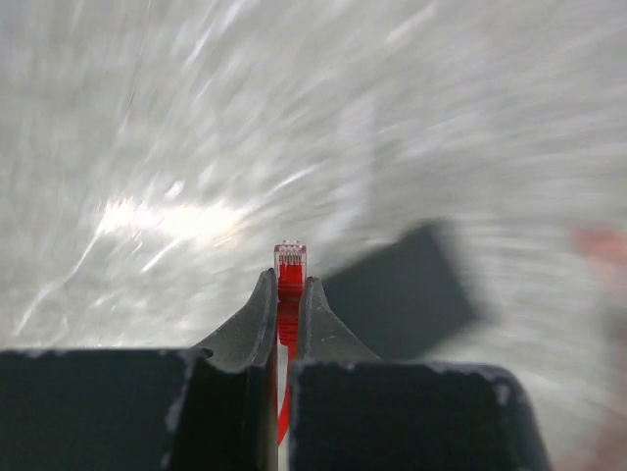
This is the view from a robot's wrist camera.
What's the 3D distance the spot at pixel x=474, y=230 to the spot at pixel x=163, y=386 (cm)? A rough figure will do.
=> approx. 37cm
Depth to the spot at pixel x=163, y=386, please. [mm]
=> approx. 32mm
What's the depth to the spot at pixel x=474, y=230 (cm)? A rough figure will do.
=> approx. 36cm
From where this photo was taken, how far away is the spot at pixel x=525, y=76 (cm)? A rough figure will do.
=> approx. 38cm
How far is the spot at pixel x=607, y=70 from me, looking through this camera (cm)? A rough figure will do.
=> approx. 39cm
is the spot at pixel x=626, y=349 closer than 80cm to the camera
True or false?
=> true
